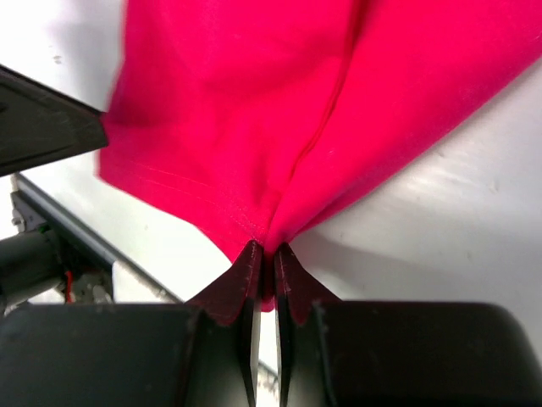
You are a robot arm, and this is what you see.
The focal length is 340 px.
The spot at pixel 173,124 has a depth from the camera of 0.17 m.
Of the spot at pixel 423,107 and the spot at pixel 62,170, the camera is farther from the spot at pixel 62,170.
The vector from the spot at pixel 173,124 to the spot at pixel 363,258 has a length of 0.12 m.
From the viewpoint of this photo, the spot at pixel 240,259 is 0.12 m away.
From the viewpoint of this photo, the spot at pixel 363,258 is 0.14 m away.
